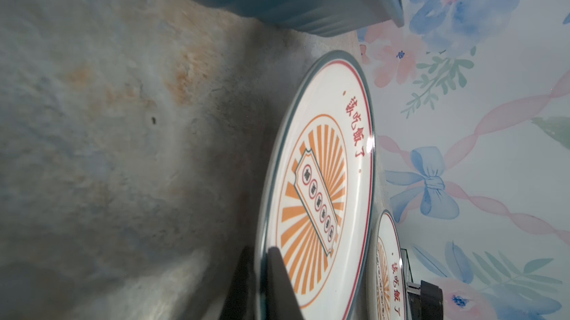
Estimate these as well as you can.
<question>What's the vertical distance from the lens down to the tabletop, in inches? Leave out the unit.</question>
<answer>3.1</answer>
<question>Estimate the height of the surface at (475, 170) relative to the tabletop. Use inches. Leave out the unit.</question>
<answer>5.4</answer>
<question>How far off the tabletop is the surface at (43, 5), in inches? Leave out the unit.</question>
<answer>0.0</answer>
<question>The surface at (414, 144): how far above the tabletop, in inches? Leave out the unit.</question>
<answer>2.0</answer>
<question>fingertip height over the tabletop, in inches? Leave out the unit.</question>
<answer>0.7</answer>
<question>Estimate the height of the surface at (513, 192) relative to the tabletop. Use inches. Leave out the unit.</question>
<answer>7.1</answer>
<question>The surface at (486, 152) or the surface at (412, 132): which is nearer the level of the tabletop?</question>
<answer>surface at (412, 132)</answer>
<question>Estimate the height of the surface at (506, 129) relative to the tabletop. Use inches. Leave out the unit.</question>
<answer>7.0</answer>
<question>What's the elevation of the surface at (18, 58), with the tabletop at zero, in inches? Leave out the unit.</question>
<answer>0.0</answer>
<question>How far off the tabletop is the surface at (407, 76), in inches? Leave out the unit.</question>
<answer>2.3</answer>
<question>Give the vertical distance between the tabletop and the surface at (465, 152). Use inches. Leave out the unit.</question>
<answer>4.9</answer>
